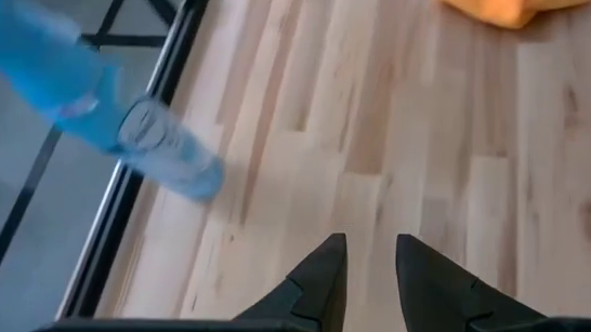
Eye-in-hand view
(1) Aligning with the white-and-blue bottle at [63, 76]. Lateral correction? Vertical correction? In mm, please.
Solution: 182 left, then 49 up
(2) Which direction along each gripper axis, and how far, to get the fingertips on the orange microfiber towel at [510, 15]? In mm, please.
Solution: 170 right, then 106 up, then 325 forward
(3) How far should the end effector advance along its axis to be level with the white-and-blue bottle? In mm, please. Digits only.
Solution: 126
